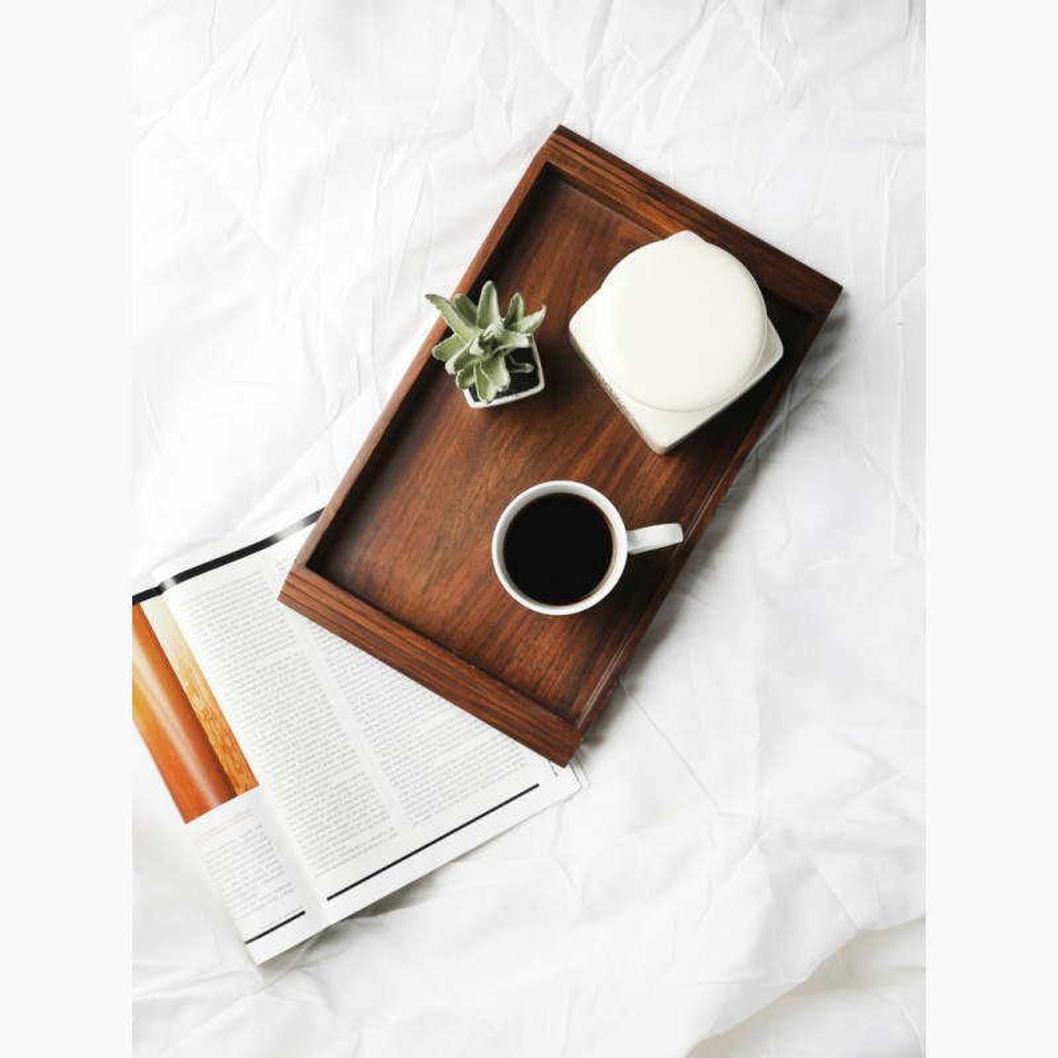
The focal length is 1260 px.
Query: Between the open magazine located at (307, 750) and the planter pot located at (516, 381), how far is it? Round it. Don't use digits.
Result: Thirty centimetres.
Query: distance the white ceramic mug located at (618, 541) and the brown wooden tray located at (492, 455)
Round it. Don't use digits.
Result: Eleven centimetres.
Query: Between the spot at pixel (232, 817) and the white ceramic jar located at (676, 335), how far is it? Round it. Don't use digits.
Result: Forty-six centimetres.
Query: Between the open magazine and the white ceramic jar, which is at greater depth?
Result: The open magazine.
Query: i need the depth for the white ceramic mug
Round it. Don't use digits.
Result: Eighty centimetres.
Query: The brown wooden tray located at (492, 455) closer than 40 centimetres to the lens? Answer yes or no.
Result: No.
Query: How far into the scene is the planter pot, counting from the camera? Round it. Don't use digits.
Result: Eighty-two centimetres.
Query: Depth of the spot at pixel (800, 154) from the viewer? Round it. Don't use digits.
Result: Ninety centimetres.
